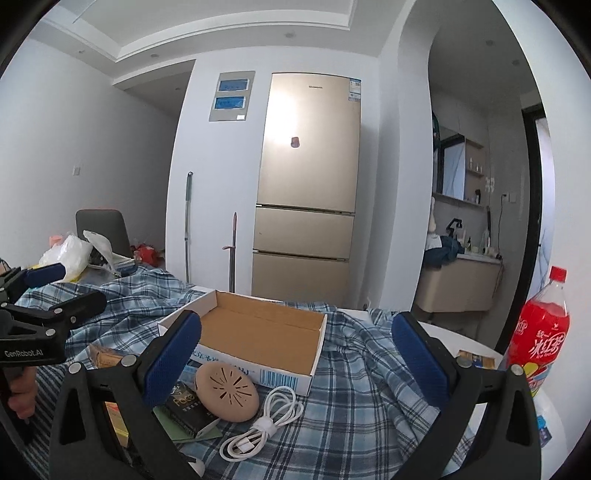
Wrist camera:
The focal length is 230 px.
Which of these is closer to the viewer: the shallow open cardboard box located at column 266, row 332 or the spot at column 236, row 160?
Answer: the shallow open cardboard box located at column 266, row 332
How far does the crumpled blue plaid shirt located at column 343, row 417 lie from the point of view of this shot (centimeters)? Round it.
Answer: about 21 centimeters
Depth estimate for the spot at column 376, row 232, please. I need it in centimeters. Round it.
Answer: about 152 centimeters
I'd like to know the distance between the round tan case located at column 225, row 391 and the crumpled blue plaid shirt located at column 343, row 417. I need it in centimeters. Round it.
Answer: about 14 centimeters
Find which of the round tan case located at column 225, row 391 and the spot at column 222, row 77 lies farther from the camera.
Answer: the spot at column 222, row 77
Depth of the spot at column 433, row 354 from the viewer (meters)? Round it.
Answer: about 0.07 meters
